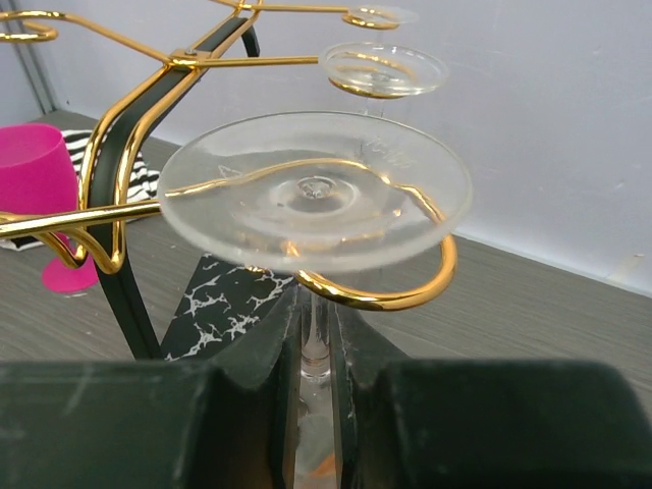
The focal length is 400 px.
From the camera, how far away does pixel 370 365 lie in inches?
3.00

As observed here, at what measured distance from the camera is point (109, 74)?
71.2cm

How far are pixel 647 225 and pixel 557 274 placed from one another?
114 mm

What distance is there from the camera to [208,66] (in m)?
0.22

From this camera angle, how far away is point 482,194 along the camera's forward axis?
54.9cm

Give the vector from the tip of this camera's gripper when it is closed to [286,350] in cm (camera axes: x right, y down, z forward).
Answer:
(-0.5, 0.5, -6.0)

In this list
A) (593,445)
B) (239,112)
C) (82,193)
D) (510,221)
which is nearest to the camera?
(593,445)

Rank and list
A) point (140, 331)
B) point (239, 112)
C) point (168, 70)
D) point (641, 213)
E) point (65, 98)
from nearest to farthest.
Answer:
point (140, 331) → point (168, 70) → point (641, 213) → point (239, 112) → point (65, 98)

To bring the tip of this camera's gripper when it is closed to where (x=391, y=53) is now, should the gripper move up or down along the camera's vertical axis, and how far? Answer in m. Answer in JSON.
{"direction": "up", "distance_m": 0.134}

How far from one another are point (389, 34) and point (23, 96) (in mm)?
727

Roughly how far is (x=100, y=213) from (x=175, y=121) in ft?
2.18

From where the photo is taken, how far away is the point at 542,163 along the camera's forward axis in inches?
19.37

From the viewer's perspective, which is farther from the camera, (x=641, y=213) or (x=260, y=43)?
(x=260, y=43)

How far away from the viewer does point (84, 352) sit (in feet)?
1.30

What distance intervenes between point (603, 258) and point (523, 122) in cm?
21.9

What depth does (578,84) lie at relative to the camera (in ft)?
1.41

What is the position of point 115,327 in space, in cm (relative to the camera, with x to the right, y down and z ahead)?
(-21.7, 8.3, 42.0)

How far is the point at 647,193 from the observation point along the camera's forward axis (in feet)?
1.51

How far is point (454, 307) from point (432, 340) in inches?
2.46

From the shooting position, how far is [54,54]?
29.24 inches

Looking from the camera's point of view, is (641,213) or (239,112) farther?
(239,112)

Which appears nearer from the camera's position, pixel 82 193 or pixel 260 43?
pixel 82 193

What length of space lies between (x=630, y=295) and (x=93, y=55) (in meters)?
0.92

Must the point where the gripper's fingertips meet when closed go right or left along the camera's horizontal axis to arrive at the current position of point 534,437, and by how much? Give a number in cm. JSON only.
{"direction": "right", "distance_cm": 1.8}

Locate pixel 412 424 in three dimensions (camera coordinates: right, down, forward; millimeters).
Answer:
(8, 15, 33)

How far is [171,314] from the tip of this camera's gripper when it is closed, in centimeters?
33.6

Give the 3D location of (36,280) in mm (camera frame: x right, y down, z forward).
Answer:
(-330, 37, 460)
